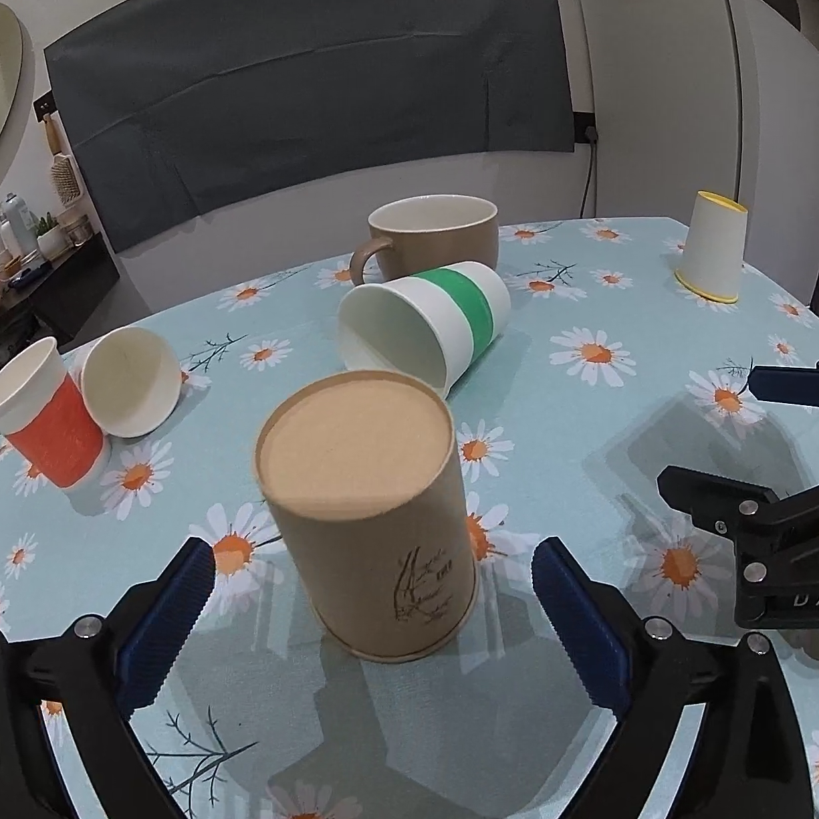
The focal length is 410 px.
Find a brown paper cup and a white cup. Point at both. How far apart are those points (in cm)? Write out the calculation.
Brown paper cup: pixel (356, 458), depth ≈ 9.6 cm
White cup: pixel (407, 325), depth ≈ 21.5 cm
Difference across the image ≈ 6.6 cm
Depth difference = 21.5 - 9.6 = 11.9 cm
Straight-line distance = √(difference across the image² + depth difference²) = √(6.6² + 11.9²) = 13.6 cm
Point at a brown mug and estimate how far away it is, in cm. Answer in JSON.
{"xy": [422, 232], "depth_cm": 24.8}
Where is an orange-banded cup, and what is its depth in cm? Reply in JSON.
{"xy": [32, 401], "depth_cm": 17.8}
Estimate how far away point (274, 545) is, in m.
0.183
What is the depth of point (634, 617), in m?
0.069
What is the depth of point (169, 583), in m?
0.085
